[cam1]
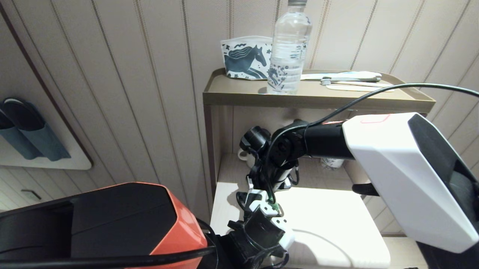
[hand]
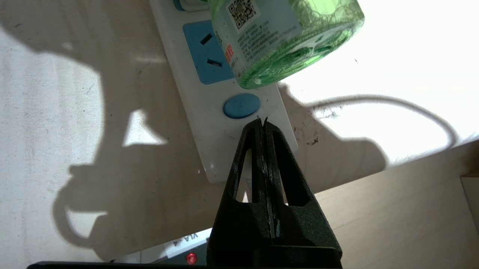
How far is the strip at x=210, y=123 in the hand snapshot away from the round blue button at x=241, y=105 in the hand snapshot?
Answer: 2.3 centimetres
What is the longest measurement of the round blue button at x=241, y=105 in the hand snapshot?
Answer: 2.5 centimetres
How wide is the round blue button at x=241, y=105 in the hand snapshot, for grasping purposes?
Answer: 1.5 centimetres
